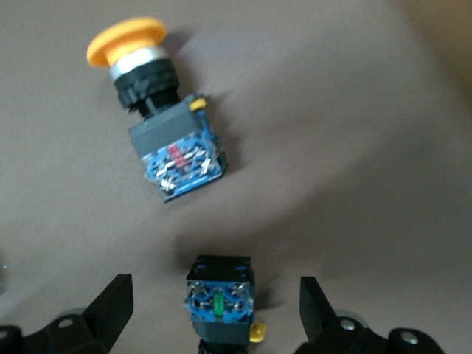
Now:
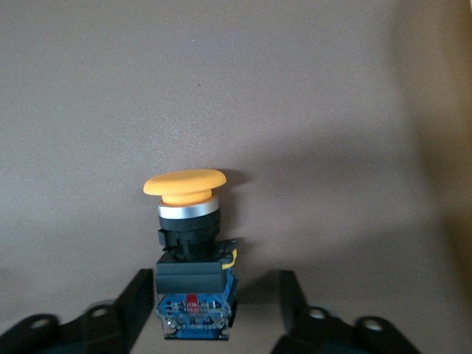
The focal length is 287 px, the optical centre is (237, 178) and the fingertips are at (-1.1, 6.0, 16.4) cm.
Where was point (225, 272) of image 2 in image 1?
[197, 117]
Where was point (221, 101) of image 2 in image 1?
out of view
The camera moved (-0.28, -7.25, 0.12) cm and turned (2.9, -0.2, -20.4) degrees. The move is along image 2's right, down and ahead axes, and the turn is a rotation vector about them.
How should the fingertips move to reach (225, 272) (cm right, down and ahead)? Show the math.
Match in image 1: (197, 117)
Lens distortion: small
Corrected for the turn = (197, 117) rotated by (-2.9, 0.2, 20.4) degrees = (219, 122)
Disparity in y = 122 − 272 = -150 px
Pixels from centre = 122 − 178 = -56 px
Depth = (focal length × move down − pixels from centre × move ahead) / disparity = (287 × (-7.25) − (-56) × 0.12) / (-150) = (-2080.75 − (-6.72)) / (-150) = -2074.03 / (-150) = 13.8 cm
Right of the camera = (x − centre x) × depth / focal length = (225 − 237) × 13.8 / 287 = -0.6 cm
Down from the camera = (y − centre y) × depth / focal length = (272 − 178) × 13.8 / 287 = 4.5 cm
From the fingertips = (right, down, depth) − fingertips = (-0.6, 4.5, 13.8) − (-1.1, 6.0, 16.4) = (0.5, -1.5, -2.6) cm
Is that point where the fingertips would close? maybe
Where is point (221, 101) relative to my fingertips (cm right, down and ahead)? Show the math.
Match in image 1: out of view, so can't triangulate
Estimated depth ≈ 15.0 cm
Right of the camera = (x − centre x) × depth / focal length = (221 − 237) × 15.0 / 287 = -0.8 cm
Down from the camera = (y − centre y) × depth / focal length = (101 − 178) × 15.0 / 287 = -4.0 cm
From the fingertips = (right, down, depth) − fingertips = (-0.8, -4.0, 15.0) − (-1.1, 6.0, 16.4) = (0.3, -10.0, -1.4) cm
Is that point where the fingertips would close? no
